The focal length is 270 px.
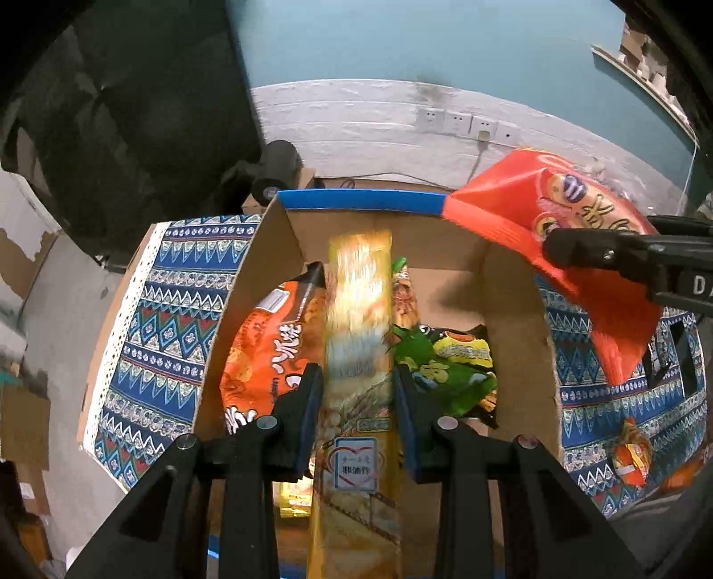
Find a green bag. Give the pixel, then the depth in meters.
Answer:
[445,369], 0.170 meters

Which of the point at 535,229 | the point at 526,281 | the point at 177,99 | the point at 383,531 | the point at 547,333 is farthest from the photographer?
the point at 177,99

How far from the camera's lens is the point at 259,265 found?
0.735 feet

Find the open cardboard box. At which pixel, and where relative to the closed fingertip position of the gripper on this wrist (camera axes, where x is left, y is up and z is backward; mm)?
(519, 321), offset (-132, 18, -60)

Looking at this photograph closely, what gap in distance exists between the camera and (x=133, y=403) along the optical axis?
24.0 centimetres

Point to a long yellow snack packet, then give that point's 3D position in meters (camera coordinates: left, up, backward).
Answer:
(358, 321), at (-0.002, -0.009, -0.114)

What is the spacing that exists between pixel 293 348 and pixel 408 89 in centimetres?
77.0

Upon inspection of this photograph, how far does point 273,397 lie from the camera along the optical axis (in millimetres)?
171

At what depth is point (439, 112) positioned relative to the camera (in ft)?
2.096

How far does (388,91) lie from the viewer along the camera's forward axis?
0.604m

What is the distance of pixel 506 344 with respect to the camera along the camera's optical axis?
8.35 inches

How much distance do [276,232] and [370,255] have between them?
0.507ft

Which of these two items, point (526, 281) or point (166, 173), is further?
point (166, 173)

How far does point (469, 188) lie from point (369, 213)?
0.143 metres

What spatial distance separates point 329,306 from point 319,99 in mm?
803

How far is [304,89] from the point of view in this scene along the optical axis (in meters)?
0.616

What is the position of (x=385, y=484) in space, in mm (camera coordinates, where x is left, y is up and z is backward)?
(-12, -69, -85)

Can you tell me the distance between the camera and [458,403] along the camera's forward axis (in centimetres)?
16.8

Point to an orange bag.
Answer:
(263, 356)

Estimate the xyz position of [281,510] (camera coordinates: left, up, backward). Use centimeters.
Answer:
(6.1, -17.7, -17.4)

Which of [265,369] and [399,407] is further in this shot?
[265,369]
